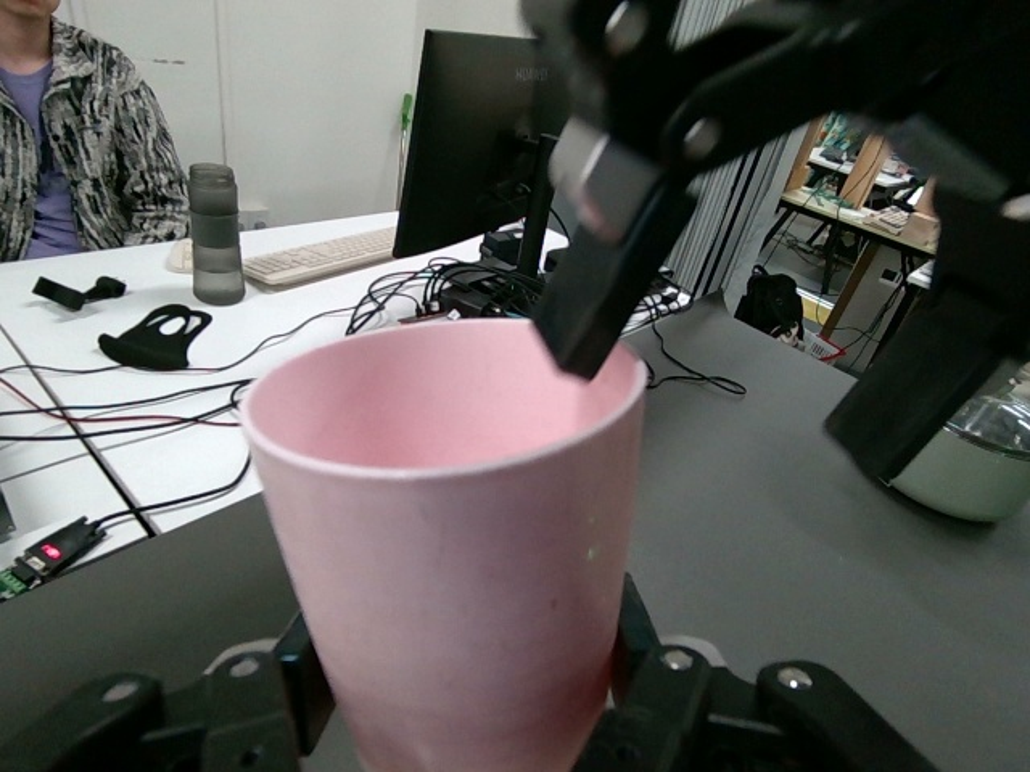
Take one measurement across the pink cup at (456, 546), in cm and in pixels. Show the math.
True size ≈ 5.8 cm
Endpoints: (280, 546), (626, 546)
Apparent size = 626 - 280 = 346 px
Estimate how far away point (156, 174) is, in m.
1.409
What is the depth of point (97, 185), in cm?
134.2
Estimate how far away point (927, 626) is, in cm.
72.0
